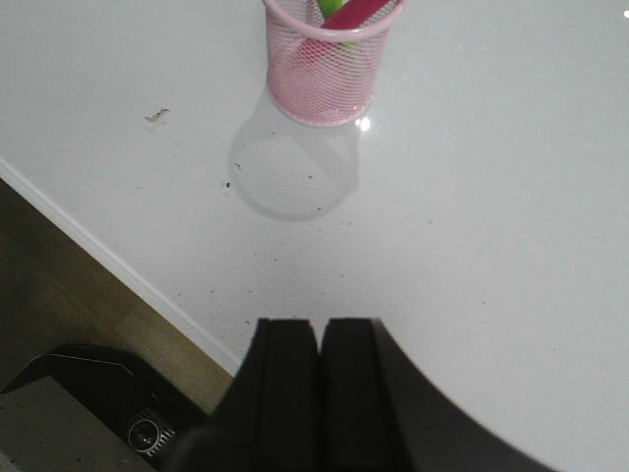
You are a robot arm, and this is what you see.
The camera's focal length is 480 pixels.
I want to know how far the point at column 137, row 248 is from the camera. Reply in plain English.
It's 317 millimeters away.
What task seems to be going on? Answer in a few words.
Possibly putting items in or taking them from a cup
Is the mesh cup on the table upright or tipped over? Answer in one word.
Upright
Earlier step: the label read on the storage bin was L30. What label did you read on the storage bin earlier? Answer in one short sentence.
The label on the storage bin was L30.
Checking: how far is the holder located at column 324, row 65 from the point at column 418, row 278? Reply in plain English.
149 millimeters or so.
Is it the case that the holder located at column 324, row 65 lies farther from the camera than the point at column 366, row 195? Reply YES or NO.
NO.
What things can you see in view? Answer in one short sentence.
I can see a pink mesh cup with red and green items in it, a white tabletop, a dark gripper, a wooden-looking floor and a black and grey object beside the table.
